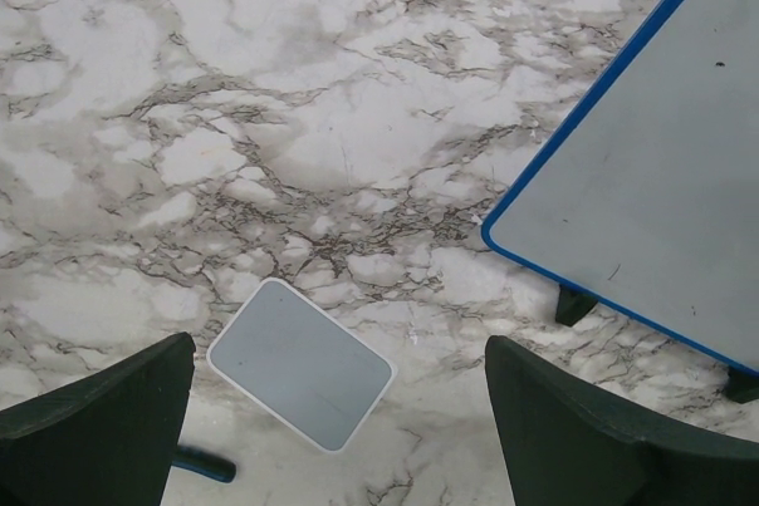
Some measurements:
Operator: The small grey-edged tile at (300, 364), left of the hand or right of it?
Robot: Left.
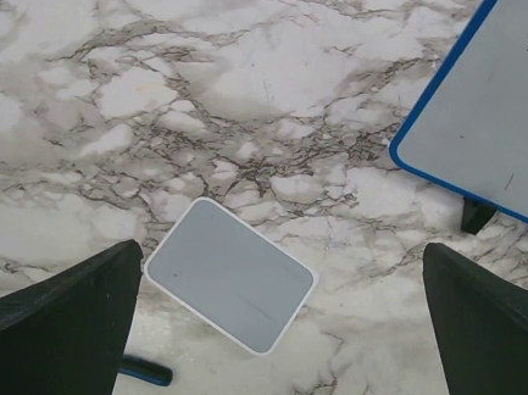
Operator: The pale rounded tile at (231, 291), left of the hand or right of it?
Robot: Left.
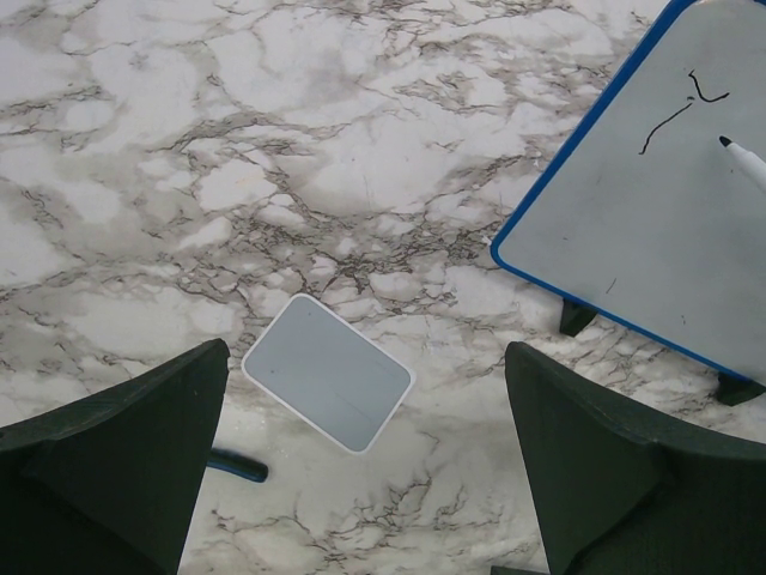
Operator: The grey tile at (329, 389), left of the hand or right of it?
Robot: Left.
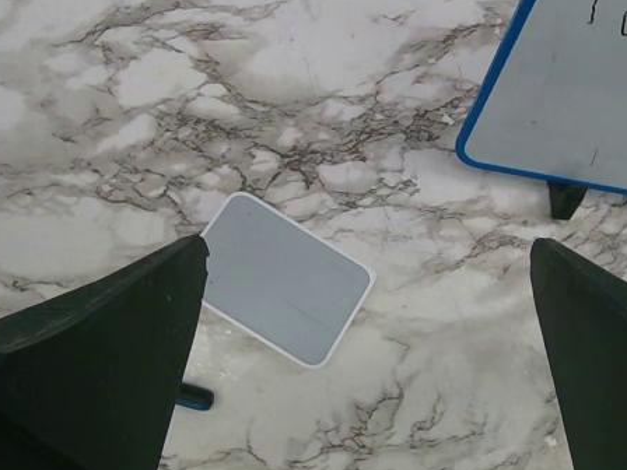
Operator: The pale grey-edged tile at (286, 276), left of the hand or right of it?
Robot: Left.
